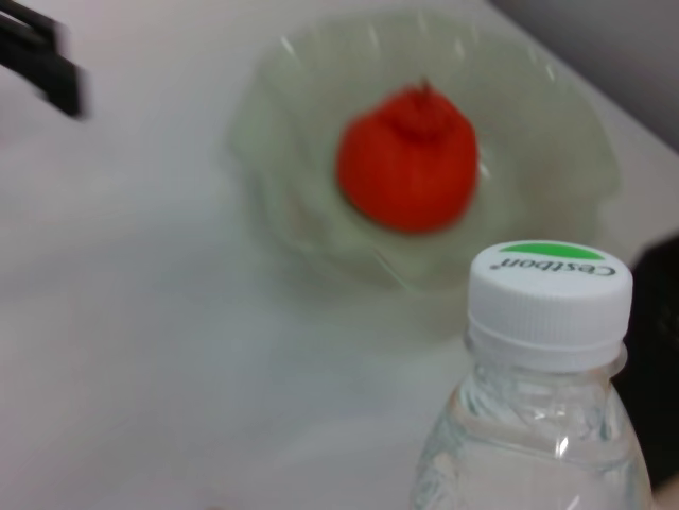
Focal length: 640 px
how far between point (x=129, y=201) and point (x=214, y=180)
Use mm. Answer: 52 mm
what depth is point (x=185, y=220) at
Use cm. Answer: 38.4 cm
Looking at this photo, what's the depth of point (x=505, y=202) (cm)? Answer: 40.5 cm
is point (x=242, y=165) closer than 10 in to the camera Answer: no
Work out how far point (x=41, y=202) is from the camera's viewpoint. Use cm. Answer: 38.1 cm
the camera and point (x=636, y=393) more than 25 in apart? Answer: no
